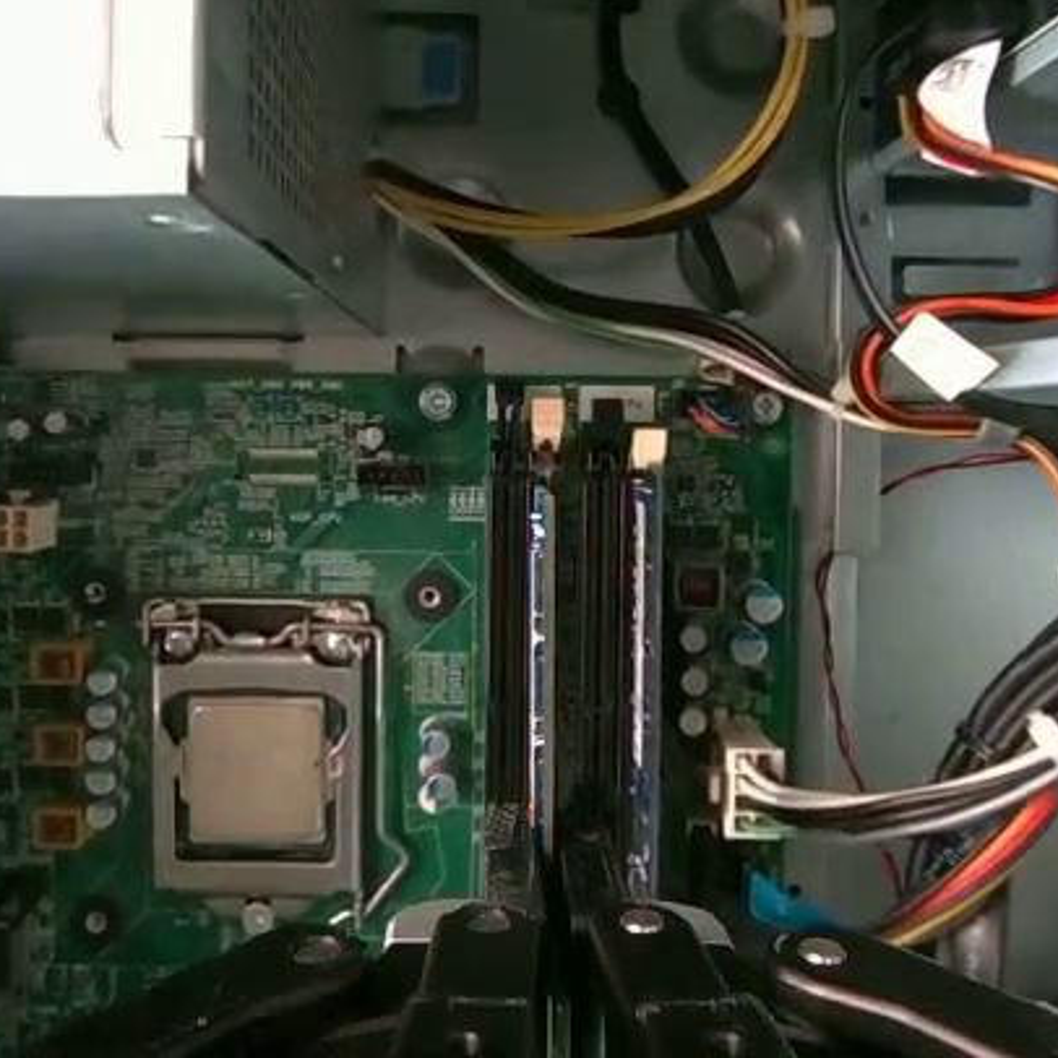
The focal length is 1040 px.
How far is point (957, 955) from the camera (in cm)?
18.2
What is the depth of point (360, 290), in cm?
19.9
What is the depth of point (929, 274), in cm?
23.5
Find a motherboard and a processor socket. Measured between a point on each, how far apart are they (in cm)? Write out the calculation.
Motherboard: at (42, 512), depth: about 22.7 cm
Processor socket: at (254, 764), depth: about 22.7 cm
Offset across the image: about 7.3 cm
Depth offset = 22.7 - 22.7 = 0.0 cm
Straight-line distance = sqrt(offset across the image^2 + depth offset^2) = sqrt(7.3^2 + 0.0^2) = 7.3 cm
